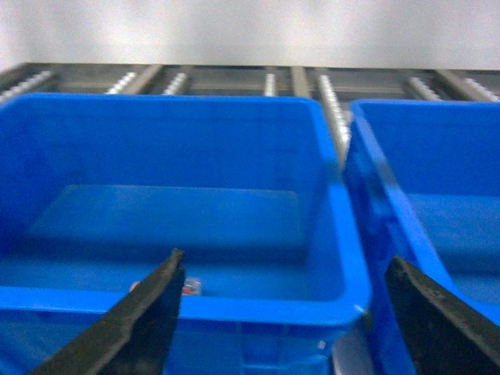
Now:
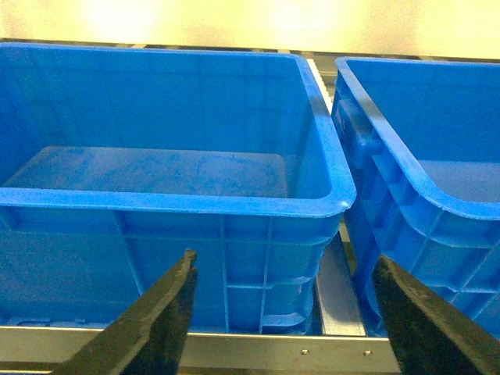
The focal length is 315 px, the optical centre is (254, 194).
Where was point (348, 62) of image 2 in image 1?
[362, 106]
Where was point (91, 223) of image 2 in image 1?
hidden
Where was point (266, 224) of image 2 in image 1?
[280, 326]
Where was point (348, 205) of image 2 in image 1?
[362, 310]
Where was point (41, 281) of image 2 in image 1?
hidden
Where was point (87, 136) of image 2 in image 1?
[107, 174]
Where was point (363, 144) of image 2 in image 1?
[377, 211]
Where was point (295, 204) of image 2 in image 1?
[309, 308]
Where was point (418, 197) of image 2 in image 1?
hidden
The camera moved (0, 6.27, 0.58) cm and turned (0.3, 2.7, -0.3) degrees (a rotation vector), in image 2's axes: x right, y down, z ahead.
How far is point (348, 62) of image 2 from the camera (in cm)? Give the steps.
Match in image 1: (362, 106)
Lens distortion: small
Without the rotation = (362, 106) rotated by (-0.3, -2.7, 0.3) degrees = (346, 110)
Parallax in y = 110 - 62 = 48 px
Pixels from centre = 110 - 194 = -84 px
Depth = (focal length × move down - pixels from centre × move ahead) / parallax = (315 × 6.27 - (-84) × 0.58) / 48 = (1975.05 - (-48.72)) / 48 = 2023.77 / 48 = 42.2 cm
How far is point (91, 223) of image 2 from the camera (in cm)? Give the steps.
Match in image 1: hidden, so can't triangulate
Depth ≈ 18.6 cm
